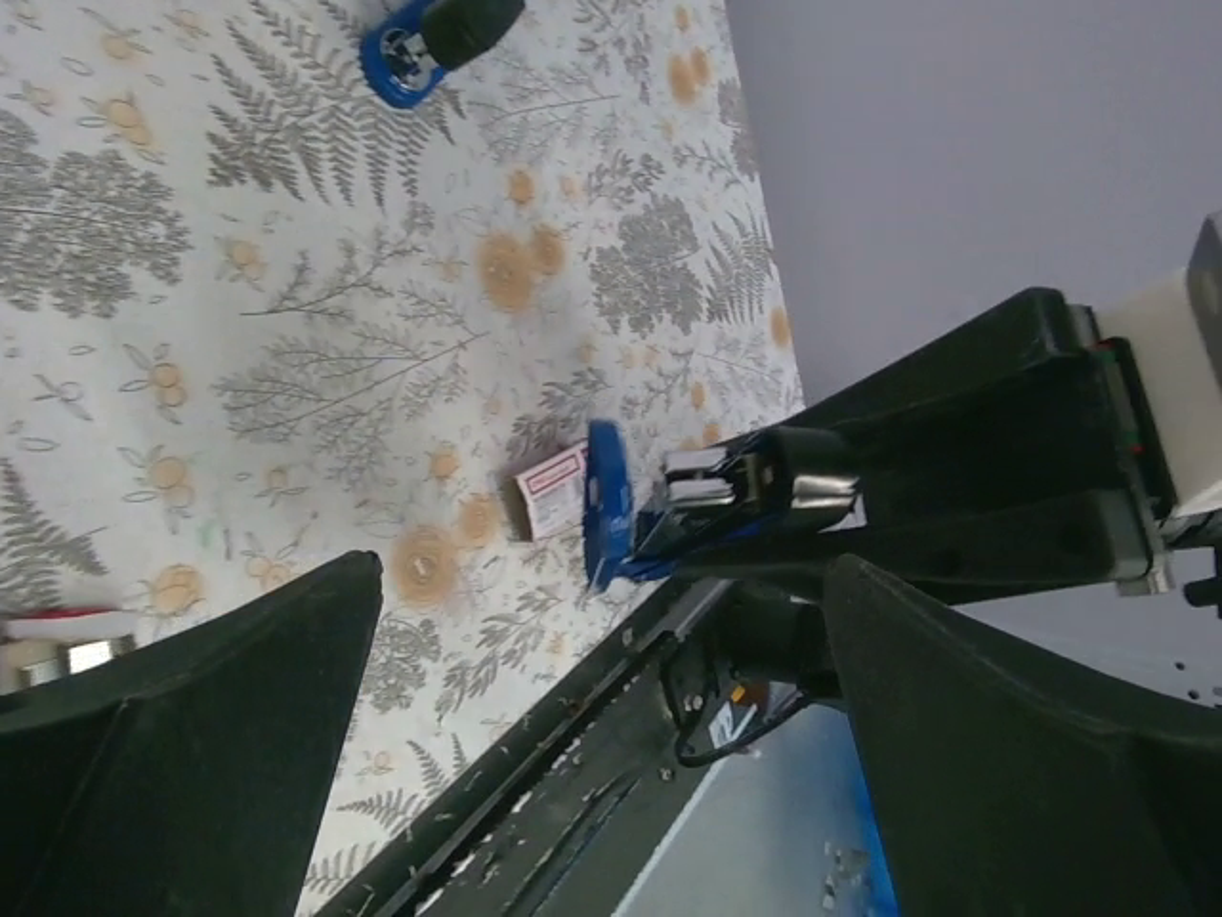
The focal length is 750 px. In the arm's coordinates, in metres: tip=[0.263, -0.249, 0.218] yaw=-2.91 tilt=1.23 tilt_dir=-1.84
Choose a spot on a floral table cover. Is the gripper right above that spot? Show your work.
Floral table cover: at (302, 306)
Going straight down, the gripper lands at: (149, 550)
Error right in the picture ~ 0.054 m
Error up in the picture ~ 0.106 m
Picture right, in the arm's axes = (cos(yaw), sin(yaw)) = (cos(-2.91), sin(-2.91)) = (-0.973, -0.230)
Picture up, in the arm's axes = (-sin(yaw), cos(yaw)) = (0.230, -0.973)
Move = error right * picture right + error up * picture up = 0.054 * (-0.973, -0.230) + 0.106 * (0.230, -0.973) = (-0.028, -0.116) m
New position = tip + move = (0.263, -0.249) + (-0.028, -0.116) = (0.235, -0.365) m
Length of the move = sqrt((-0.028)**2 + (-0.116)**2) = 0.119 m
Lined up (within 0.02 m)? 0.119 >= 0.02, so no
